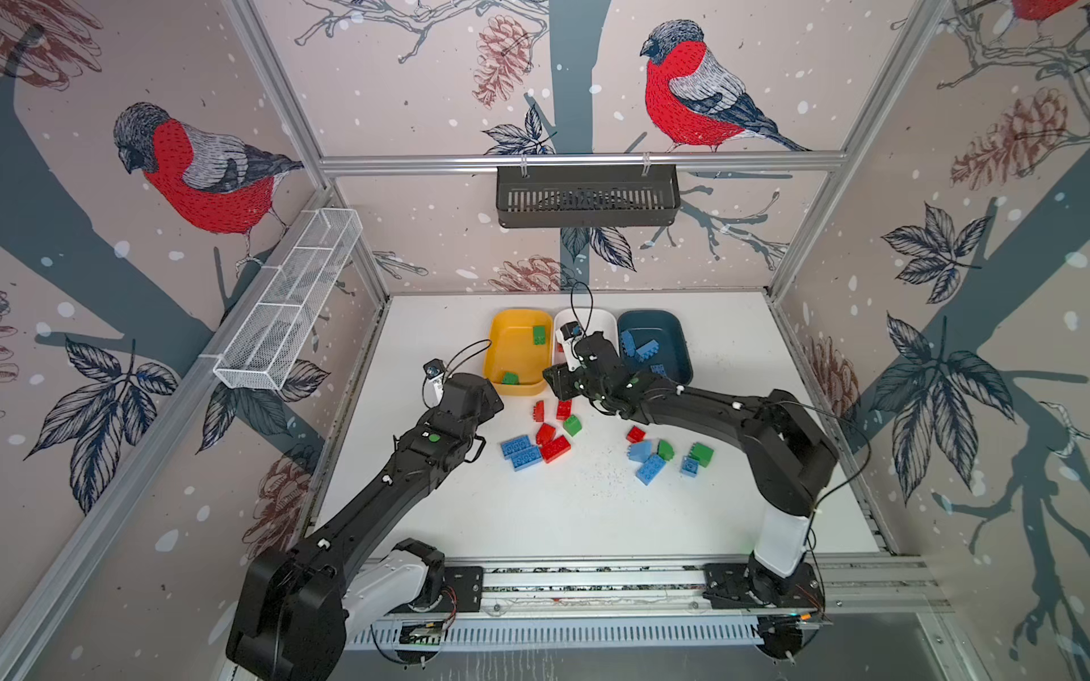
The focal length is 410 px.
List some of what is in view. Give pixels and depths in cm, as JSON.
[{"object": "blue lego", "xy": [629, 343], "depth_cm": 107.2}, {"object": "green lego", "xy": [697, 450], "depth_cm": 89.5}]
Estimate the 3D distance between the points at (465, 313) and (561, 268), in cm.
30.9
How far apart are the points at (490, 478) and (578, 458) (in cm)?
19.4
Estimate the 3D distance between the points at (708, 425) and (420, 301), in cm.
94.3
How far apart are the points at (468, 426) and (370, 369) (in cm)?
53.7
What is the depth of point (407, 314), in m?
1.20
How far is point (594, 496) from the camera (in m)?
0.86
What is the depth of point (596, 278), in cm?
124.6
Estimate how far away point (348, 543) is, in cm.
44.2
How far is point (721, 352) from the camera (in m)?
1.09
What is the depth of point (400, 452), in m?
0.57
